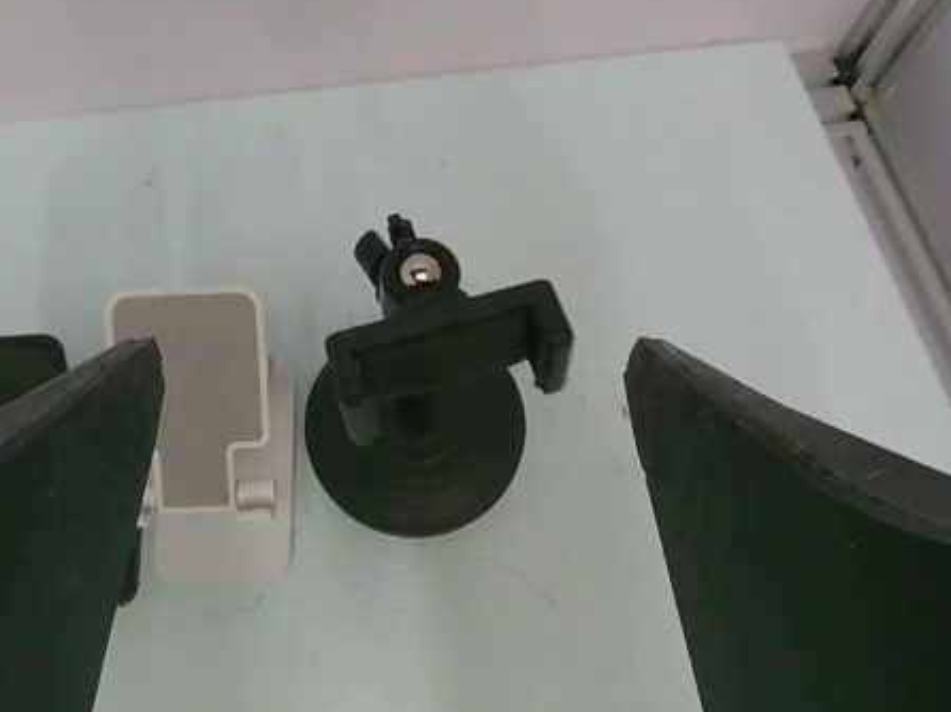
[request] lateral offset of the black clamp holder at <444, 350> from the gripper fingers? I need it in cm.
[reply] right 1.5 cm
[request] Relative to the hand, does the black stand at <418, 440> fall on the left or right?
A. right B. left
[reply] A
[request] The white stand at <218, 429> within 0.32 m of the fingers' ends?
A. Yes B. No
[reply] A
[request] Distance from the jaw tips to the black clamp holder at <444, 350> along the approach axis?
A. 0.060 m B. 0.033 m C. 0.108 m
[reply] A
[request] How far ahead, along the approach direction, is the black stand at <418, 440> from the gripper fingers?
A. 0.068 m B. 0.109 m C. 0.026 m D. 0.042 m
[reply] B
